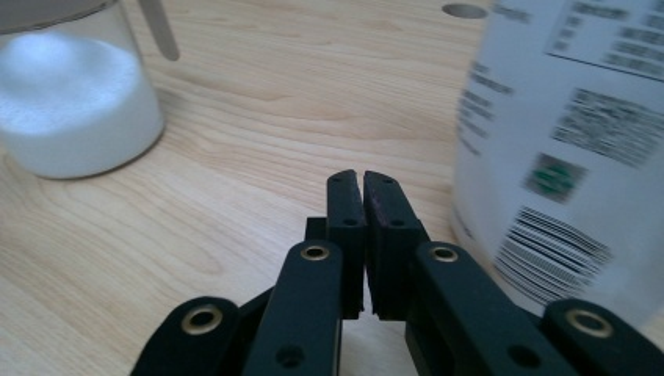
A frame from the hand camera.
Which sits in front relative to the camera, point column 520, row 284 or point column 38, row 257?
point column 520, row 284
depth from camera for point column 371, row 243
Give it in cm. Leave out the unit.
8.5
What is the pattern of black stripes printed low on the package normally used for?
Scanning to identify the product
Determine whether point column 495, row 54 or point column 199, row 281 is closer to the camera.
point column 495, row 54
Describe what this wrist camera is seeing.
A black gripper with its two fingers closed together points over a light wood-grain table. To the left is a clear container partly filled with a white substance, and to the right is a whitish package with printed text and a barcode. A round grey spot is visible on the table near the top.
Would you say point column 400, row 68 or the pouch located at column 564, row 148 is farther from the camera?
point column 400, row 68
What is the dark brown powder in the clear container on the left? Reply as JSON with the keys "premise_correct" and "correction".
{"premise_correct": false, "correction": "The contents of the clear container are white, not dark brown."}
